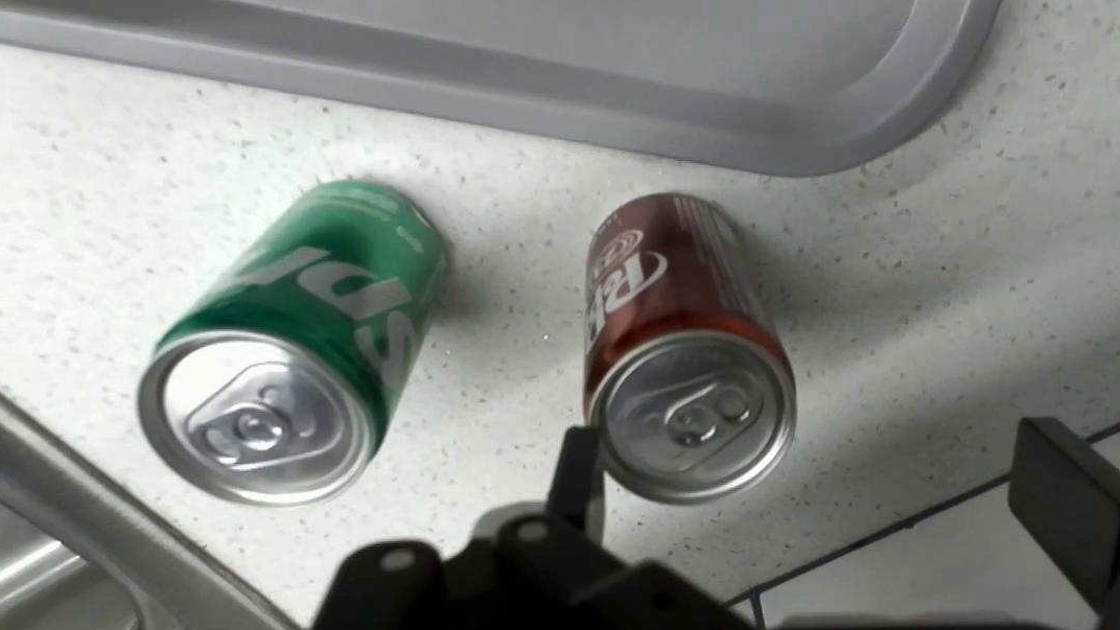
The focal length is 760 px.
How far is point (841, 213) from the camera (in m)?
0.280
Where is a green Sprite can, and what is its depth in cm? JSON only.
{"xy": [303, 323], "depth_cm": 18.0}
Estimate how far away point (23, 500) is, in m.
0.319
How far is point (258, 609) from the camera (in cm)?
35.7
